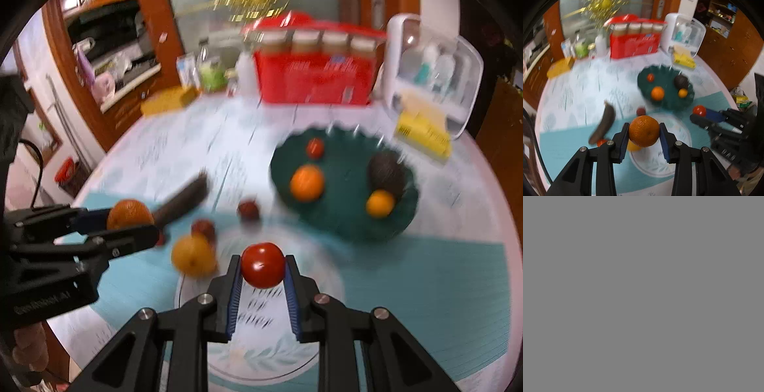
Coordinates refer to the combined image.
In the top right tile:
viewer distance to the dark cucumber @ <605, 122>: 23.6 centimetres
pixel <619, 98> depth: 31.6 centimetres
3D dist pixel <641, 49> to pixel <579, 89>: 36.3 centimetres
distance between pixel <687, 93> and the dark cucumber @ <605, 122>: 31.6 centimetres
